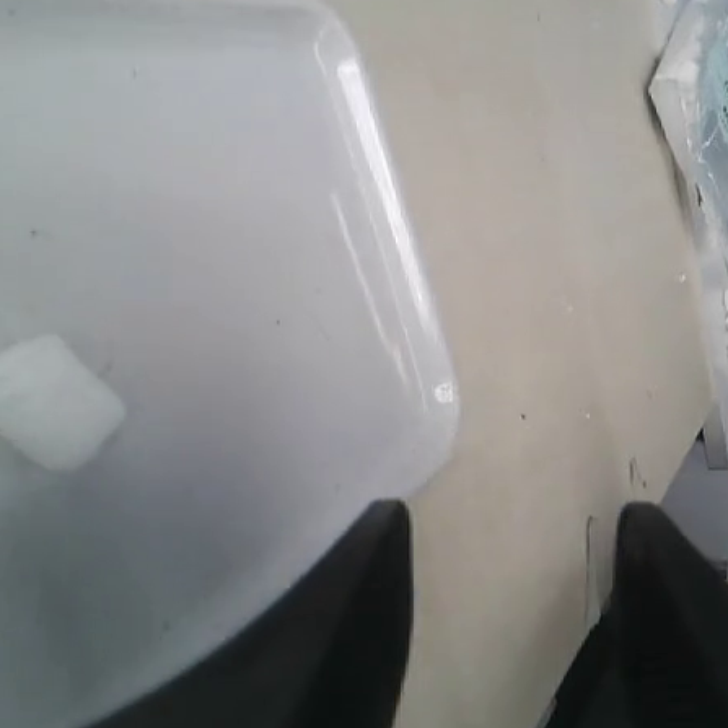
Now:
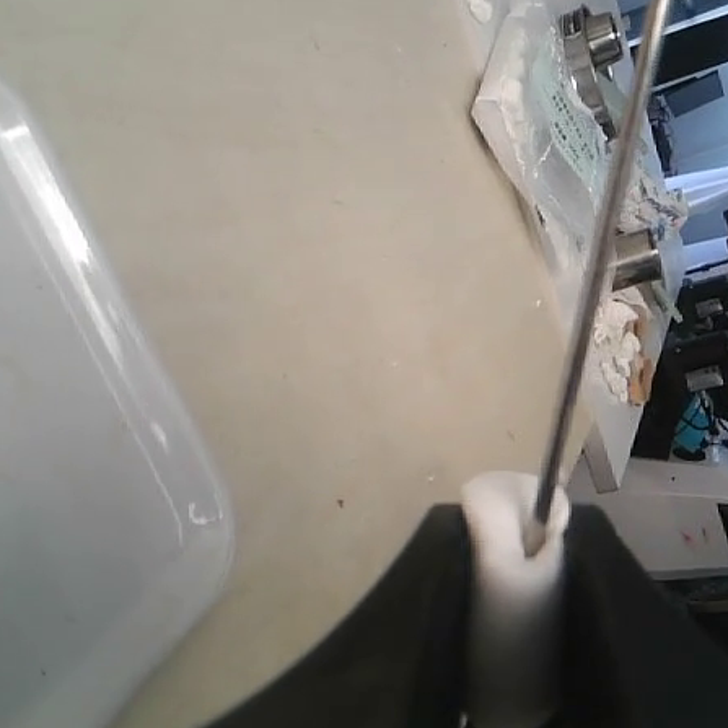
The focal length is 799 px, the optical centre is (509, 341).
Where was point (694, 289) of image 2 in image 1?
out of view
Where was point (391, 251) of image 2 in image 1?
[576, 208]
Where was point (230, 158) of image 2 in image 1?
[473, 107]
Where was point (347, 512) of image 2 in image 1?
[527, 425]
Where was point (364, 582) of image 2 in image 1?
[533, 487]
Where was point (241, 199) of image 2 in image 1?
[478, 144]
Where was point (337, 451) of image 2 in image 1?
[524, 373]
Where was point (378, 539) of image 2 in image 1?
[546, 456]
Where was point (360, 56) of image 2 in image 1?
[570, 26]
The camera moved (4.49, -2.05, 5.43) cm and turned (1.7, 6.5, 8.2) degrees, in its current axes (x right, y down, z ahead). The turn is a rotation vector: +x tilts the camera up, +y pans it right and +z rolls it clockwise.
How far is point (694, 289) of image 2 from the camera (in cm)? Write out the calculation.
Match in image 1: out of view, so can't triangulate
Depth ≈ 202.6 cm
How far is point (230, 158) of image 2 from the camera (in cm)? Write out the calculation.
Match in image 1: (473, 107)
Lens distortion: small
With the camera's turn undone = (473, 107) rotated by (-1.7, -6.5, -8.2) degrees = (351, 143)
Shift in x = 351 − 230 = 121 px
Pixels from centre = 351 − 509 = -158 px
Depth = (focal length × move right − pixels from centre × move ahead) ÷ shift = (799 × 4.49 − (-158) × 5.43) ÷ 121 = (3587.51 − (-857.94)) ÷ 121 = 4445.45 ÷ 121 = 36.7 cm
